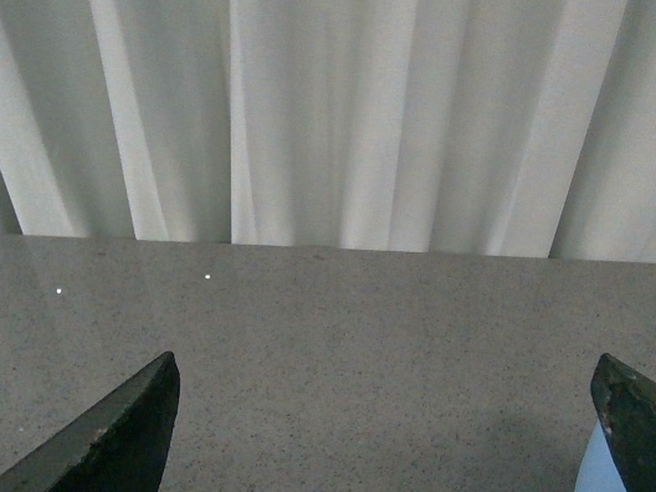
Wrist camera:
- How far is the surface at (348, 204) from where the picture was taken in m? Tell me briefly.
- About 0.645 meters from the camera.
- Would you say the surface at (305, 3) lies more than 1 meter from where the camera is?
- no
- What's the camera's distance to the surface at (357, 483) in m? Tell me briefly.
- Close to 0.371 meters.
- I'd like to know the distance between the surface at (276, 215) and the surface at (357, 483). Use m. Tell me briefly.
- Best guess: 0.370 meters.
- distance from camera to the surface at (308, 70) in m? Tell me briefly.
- Approximately 0.575 meters.
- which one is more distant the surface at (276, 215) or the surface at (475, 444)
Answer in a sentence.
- The surface at (276, 215) sits farther back.
